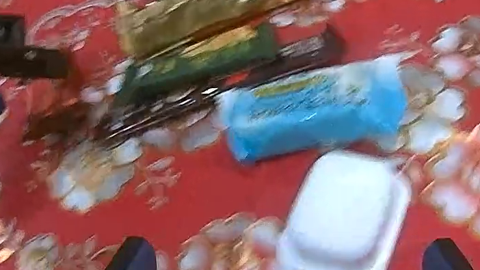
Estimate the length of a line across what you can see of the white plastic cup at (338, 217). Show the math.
Real size ≈ 4.2 cm
Opposite edges: (293, 202), (398, 237)
Size in the image = √((398 - 293)² + (237 - 202)²) = 111 px
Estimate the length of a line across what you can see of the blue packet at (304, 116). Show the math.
Real size ≈ 8.1 cm
Opposite edges: (225, 132), (406, 96)
Size in the image = √((406 - 225)² + (132 - 96)²) = 185 px
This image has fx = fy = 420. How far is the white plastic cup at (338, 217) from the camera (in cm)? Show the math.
Depth = focal length × real size / size in the image = 420 × 4.2 / 111 = 15.9 cm
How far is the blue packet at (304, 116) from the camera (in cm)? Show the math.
Depth = focal length × real size / size in the image = 420 × 8.1 / 185 = 18.4 cm
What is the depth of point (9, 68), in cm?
18.3
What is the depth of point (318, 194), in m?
0.156
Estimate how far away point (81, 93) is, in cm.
26.2
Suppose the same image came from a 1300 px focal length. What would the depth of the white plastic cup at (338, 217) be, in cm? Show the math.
Depth = focal length × real size / size in the image = 1300 × 4.2 / 111 = 49.2 cm
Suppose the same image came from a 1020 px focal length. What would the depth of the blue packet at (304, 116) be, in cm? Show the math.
Depth = focal length × real size / size in the image = 1020 × 8.1 / 185 = 44.7 cm
